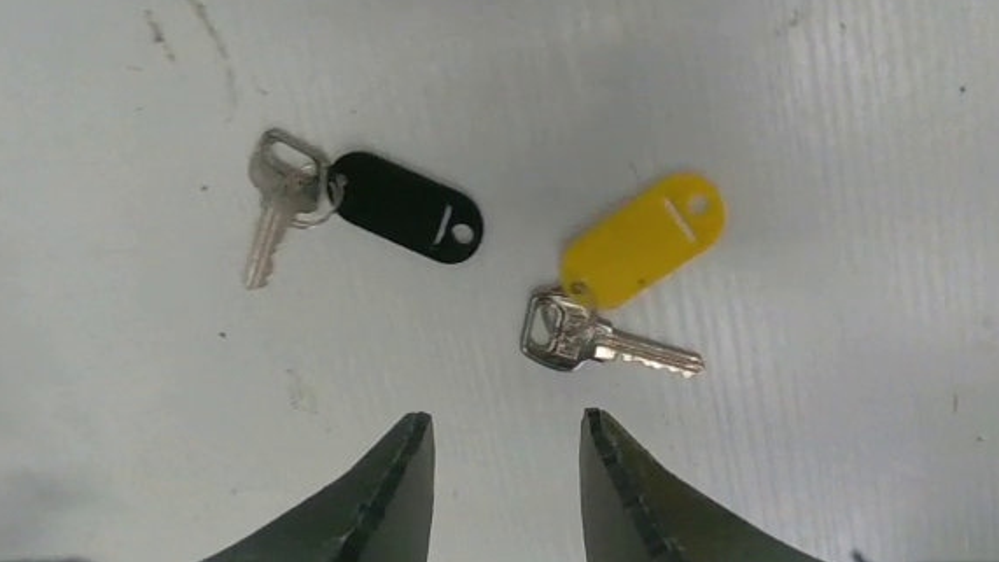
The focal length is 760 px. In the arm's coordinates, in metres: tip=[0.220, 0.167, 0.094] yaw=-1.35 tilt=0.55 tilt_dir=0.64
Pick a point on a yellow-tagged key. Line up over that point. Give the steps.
Yellow-tagged key: pixel (662, 230)
Going straight down, the gripper lands at: (571, 301)
Gap right in the image ≈ 0.024 m
Gap up in the image ≈ 0.022 m
Image right, in the arm's axes = (cos(yaw), sin(yaw)) = (cos(-1.35), sin(-1.35)) = (0.219, -0.976)
Image up, in the arm's axes = (-sin(yaw), cos(yaw)) = (0.976, 0.219)
Move = gap right × image right + gap up × image up = 0.024 × (0.219, -0.976) + 0.022 × (0.976, 0.219) = (0.027, -0.019) m
New position = tip + move = (0.220, 0.167) + (0.027, -0.019) = (0.247, 0.148) m
Distance to move = √(0.027² + (-0.019)²) = 0.033 m
Already lined up (within 0.02 m)? 0.033 ≥ 0.02, so no
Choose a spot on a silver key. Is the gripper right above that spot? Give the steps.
Silver key: pixel (569, 340)
Going straight down, the gripper lands at: (571, 301)
Gap right in the image ≈ -0.001 m
Gap up in the image ≈ -0.013 m
Image right, in the arm's axes = (cos(yaw), sin(yaw)) = (cos(-1.35), sin(-1.35)) = (0.219, -0.976)
Image up, in the arm's axes = (-sin(yaw), cos(yaw)) = (0.976, 0.219)
Move = gap right × image right + gap up × image up = -0.001 × (0.219, -0.976) + (-0.013) × (0.976, 0.219) = (-0.013, -0.002) m
New position = tip + move = (0.220, 0.167) + (-0.013, -0.002) = (0.207, 0.165) m
Distance to move = √((-0.013)² + (-0.002)²) = 0.013 m
Lined up (within 0.02 m)? 0.013 < 0.02, so yes
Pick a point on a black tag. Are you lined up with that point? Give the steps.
Black tag: pixel (410, 209)
Going straight down, the gripper lands at: (571, 301)
Gap right in the image ≈ -0.047 m
Gap up in the image ≈ 0.025 m
Image right, in the arm's axes = (cos(yaw), sin(yaw)) = (cos(-1.35), sin(-1.35)) = (0.219, -0.976)
Image up, in the arm's axes = (-sin(yaw), cos(yaw)) = (0.976, 0.219)
Move = gap right × image right + gap up × image up = -0.047 × (0.219, -0.976) + 0.025 × (0.976, 0.219) = (0.014, 0.051) m
New position = tip + move = (0.220, 0.167) + (0.014, 0.051) = (0.234, 0.218) m
Distance to move = √(0.014² + 0.051²) = 0.053 m
Lined up (within 0.02 m)? 0.053 ≥ 0.02, so no
